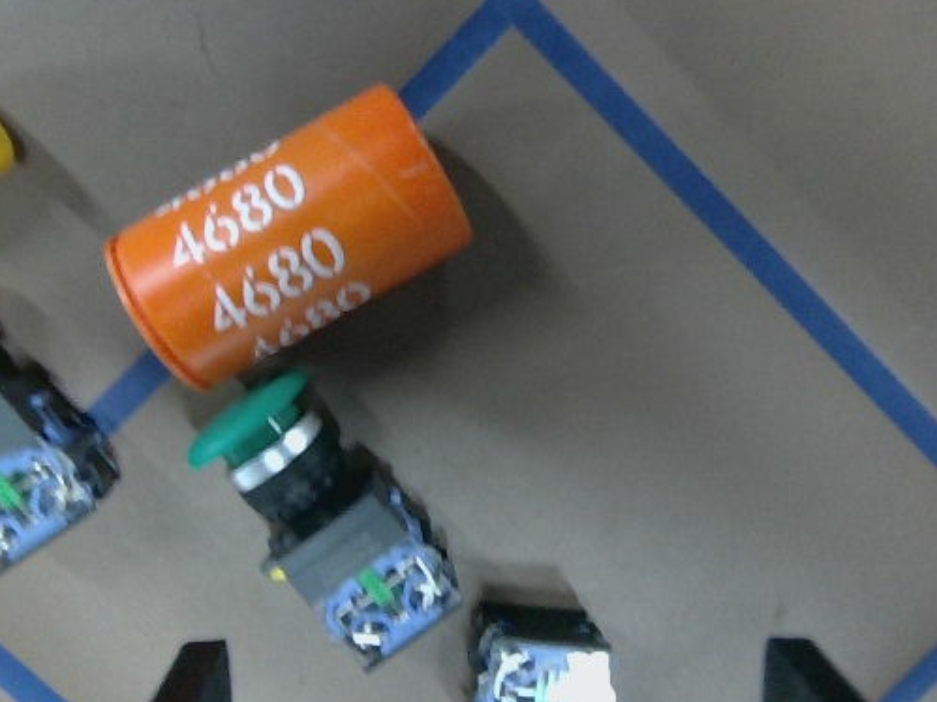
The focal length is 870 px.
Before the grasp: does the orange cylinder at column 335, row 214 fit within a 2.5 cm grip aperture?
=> no
